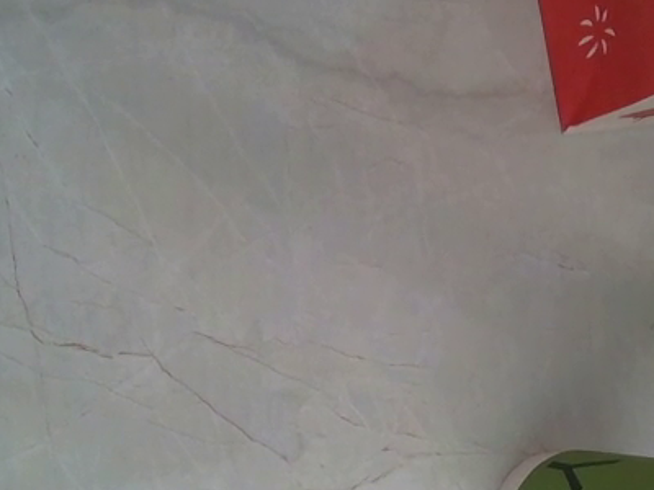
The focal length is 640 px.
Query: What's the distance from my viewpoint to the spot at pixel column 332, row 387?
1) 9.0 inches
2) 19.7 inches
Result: 1)
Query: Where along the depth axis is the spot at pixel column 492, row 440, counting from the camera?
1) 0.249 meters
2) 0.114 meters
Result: 1)
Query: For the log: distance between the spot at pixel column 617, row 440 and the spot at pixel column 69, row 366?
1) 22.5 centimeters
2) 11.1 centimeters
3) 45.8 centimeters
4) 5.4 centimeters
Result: 1)
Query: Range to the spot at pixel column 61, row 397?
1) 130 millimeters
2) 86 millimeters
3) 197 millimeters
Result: 3)
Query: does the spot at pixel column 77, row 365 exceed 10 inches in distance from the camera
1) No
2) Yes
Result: 1)
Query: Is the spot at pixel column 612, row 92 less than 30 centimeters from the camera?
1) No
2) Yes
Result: 2)
